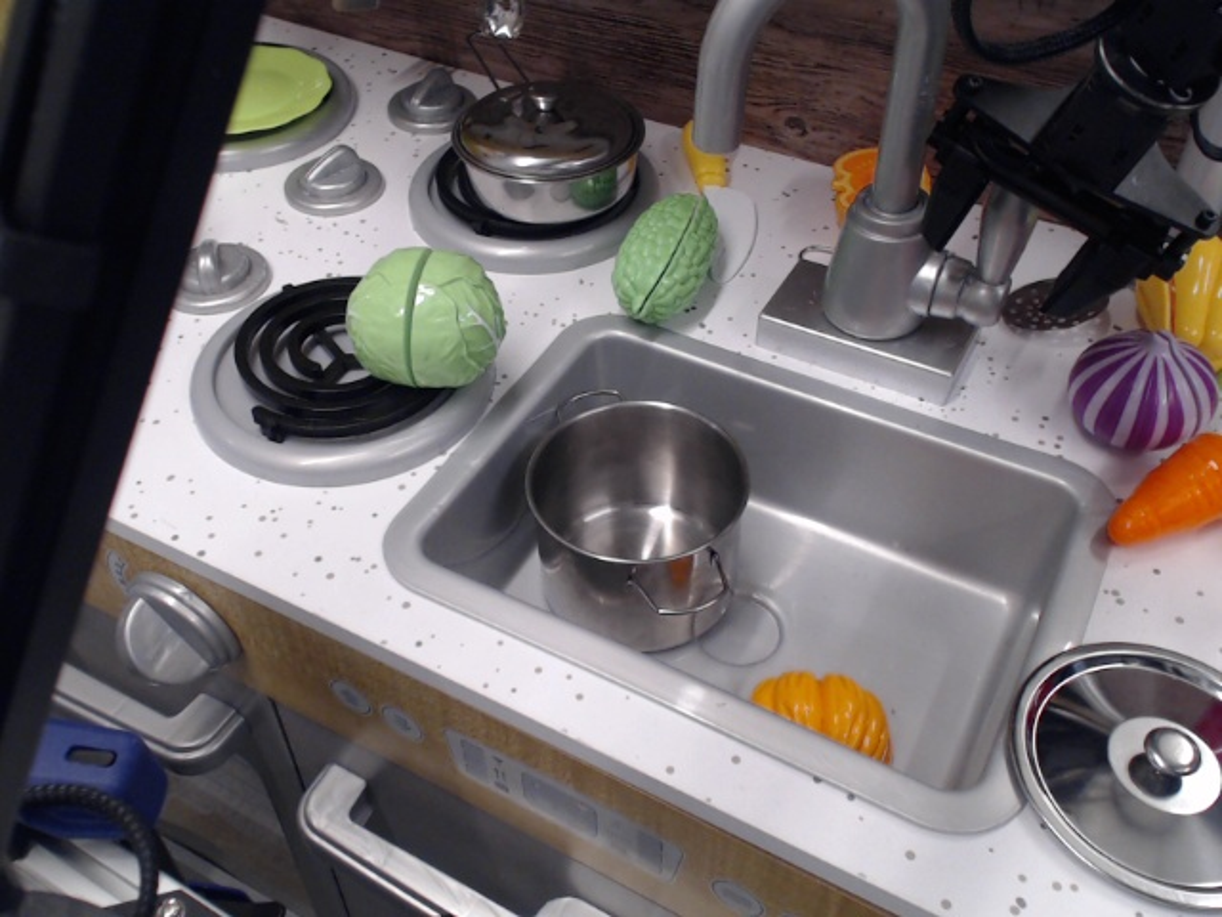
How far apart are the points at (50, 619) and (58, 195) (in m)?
0.069
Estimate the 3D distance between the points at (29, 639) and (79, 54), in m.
0.089
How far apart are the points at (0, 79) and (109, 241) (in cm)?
2.5
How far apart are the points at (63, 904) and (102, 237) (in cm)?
20.0
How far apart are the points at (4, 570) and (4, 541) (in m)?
0.005
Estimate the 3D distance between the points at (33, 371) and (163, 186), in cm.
3.0
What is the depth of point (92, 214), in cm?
14.4
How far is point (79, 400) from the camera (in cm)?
15.8
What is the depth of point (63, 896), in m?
0.280
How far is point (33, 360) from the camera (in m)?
0.150
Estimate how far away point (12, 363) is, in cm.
14.8
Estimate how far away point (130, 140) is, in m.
0.142
